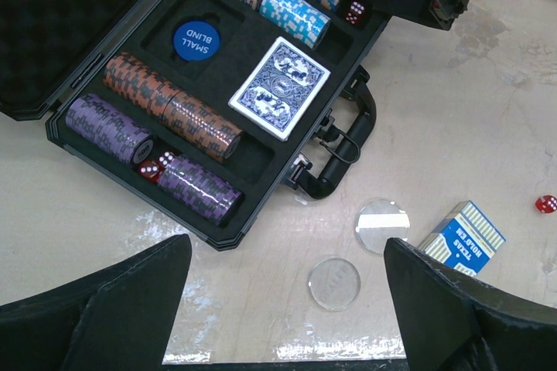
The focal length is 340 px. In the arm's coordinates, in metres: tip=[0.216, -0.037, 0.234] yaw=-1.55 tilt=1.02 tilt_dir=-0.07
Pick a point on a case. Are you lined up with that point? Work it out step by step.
Case: at (45, 42)
Going straight down, the gripper lands at: (265, 244)
Error right in the image ≈ -0.209 m
Error up in the image ≈ 0.179 m
Image right, in the arm's axes = (cos(yaw), sin(yaw)) = (cos(-1.55), sin(-1.55)) = (0.021, -1.000)
Image up, in the arm's axes = (-sin(yaw), cos(yaw)) = (1.000, 0.021)
Move = error right × image right + error up × image up = -0.209 × (0.021, -1.000) + 0.179 × (1.000, 0.021) = (0.175, 0.213) m
Target = tip + move = (0.216, -0.037) + (0.175, 0.213) = (0.391, 0.176) m
Distance to move = √(0.175² + 0.213²) = 0.276 m
Lined up (within 0.02 m)? 0.276 ≥ 0.02, so no
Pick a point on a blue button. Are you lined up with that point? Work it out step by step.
Blue button: at (196, 36)
Going straight down, the gripper lands at: (265, 244)
Error right in the image ≈ -0.082 m
Error up in the image ≈ 0.219 m
Image right, in the arm's axes = (cos(yaw), sin(yaw)) = (cos(-1.55), sin(-1.55)) = (0.021, -1.000)
Image up, in the arm's axes = (-sin(yaw), cos(yaw)) = (1.000, 0.021)
Move = error right × image right + error up × image up = -0.082 × (0.021, -1.000) + 0.219 × (1.000, 0.021) = (0.217, 0.087) m
Target = tip + move = (0.216, -0.037) + (0.217, 0.087) = (0.433, 0.050) m
Distance to move = √(0.217² + 0.087²) = 0.234 m
Lined up (within 0.02 m)? 0.234 ≥ 0.02, so no
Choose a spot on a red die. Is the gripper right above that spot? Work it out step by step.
Red die: at (546, 204)
Going straight down, the gripper lands at: (265, 244)
Error right in the image ≈ 0.353 m
Error up in the image ≈ 0.054 m
Image right, in the arm's axes = (cos(yaw), sin(yaw)) = (cos(-1.55), sin(-1.55)) = (0.021, -1.000)
Image up, in the arm's axes = (-sin(yaw), cos(yaw)) = (1.000, 0.021)
Move = error right × image right + error up × image up = 0.353 × (0.021, -1.000) + 0.054 × (1.000, 0.021) = (0.061, -0.352) m
Target = tip + move = (0.216, -0.037) + (0.061, -0.352) = (0.277, -0.389) m
Distance to move = √(0.061² + (-0.352)²) = 0.357 m
Lined up (within 0.02 m)? 0.357 ≥ 0.02, so no
